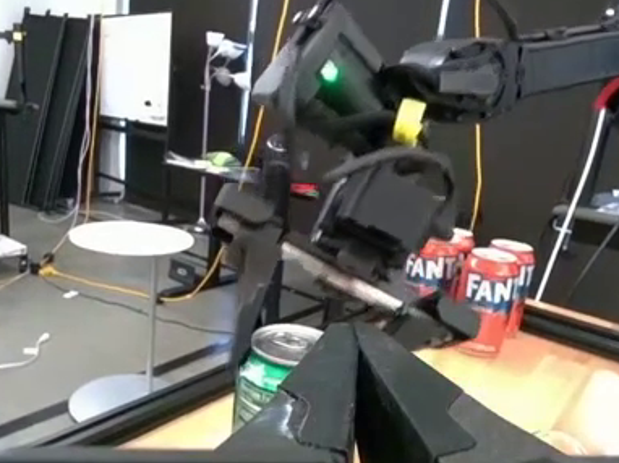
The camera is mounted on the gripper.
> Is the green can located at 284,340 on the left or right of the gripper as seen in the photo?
left
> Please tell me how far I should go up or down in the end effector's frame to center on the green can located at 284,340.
down: 98 mm
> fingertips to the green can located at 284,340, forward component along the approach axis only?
roughly 183 mm
